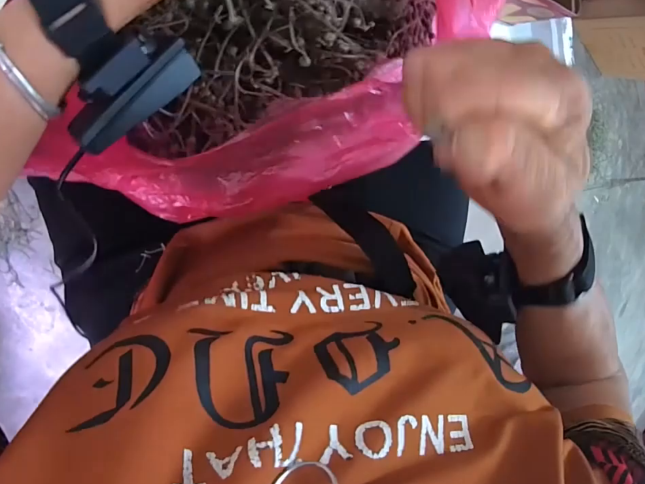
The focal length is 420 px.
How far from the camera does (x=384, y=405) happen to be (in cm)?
17.5

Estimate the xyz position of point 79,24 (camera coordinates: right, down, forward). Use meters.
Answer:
(-0.100, -0.094, 0.139)

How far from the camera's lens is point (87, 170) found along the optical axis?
0.742ft

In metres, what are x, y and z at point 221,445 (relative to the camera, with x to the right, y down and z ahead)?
(-0.037, 0.080, 0.146)

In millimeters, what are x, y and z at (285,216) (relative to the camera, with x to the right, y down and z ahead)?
(-33, -22, 373)

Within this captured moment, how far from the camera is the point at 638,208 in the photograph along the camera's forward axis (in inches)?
55.47

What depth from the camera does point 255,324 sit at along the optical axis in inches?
8.29

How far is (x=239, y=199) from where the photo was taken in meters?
0.260

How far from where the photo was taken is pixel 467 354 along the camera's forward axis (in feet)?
0.662

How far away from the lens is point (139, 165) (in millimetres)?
230

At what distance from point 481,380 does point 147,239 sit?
0.298 meters

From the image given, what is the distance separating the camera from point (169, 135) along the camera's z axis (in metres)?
0.278

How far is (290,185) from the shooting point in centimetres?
25.8
